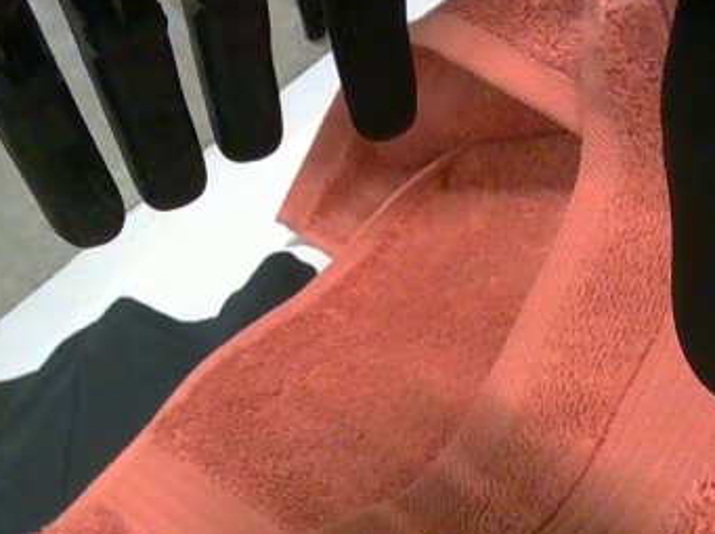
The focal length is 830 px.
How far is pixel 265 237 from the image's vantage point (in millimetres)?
493

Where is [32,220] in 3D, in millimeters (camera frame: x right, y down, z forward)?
(-286, -40, 728)

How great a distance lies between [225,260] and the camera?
49.8 centimetres

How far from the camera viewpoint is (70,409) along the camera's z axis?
1.185ft

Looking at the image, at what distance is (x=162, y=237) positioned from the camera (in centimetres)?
62.2

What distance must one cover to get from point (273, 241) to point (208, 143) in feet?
1.110

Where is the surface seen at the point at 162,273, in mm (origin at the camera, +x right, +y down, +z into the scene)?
(-130, 5, 550)

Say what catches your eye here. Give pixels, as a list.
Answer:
- towel (378,457)

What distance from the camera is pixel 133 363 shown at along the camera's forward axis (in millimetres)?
367

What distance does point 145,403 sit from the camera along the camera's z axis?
1.132 ft

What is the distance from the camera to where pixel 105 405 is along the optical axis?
35.4 cm

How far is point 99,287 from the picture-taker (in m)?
0.613
